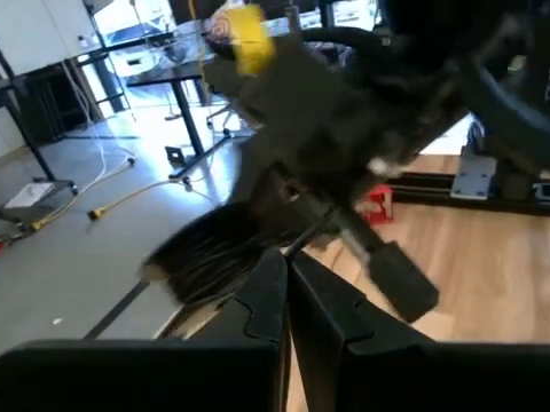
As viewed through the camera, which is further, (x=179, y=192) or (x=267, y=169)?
(x=179, y=192)

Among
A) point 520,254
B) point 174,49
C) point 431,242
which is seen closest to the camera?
point 520,254

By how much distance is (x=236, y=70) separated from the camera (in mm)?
206

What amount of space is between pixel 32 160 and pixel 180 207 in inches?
86.65

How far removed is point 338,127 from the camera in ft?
0.466

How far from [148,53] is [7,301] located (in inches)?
72.34

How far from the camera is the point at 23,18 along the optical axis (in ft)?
11.035

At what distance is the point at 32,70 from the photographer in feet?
11.493

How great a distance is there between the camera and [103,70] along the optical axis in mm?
4193

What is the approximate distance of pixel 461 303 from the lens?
468mm

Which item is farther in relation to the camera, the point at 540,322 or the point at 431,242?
the point at 431,242

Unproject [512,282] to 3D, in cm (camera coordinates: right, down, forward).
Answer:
(29.5, 9.5, 48.3)

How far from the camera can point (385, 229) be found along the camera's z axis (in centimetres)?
61.7

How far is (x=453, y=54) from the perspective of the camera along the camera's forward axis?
6.51 inches

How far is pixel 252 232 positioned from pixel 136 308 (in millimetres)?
1727

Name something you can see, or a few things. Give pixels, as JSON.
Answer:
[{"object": "wire", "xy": [298, 245]}]

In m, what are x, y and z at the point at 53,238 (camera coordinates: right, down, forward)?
(-1.565, 0.230, 2.482)

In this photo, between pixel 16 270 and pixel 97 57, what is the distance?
2763 mm
